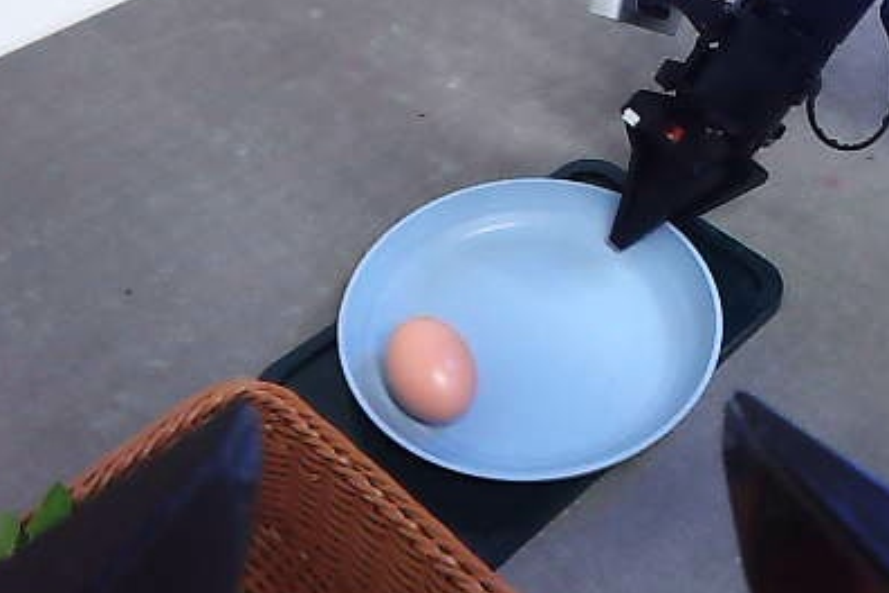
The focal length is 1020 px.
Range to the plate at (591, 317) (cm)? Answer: Roughly 57.0 centimeters.
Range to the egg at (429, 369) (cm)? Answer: Roughly 50.4 centimeters.
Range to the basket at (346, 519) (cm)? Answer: Roughly 44.2 centimeters.
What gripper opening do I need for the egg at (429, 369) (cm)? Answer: Roughly 5.5 centimeters.
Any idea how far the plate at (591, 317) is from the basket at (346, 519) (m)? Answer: Roughly 0.187 meters.
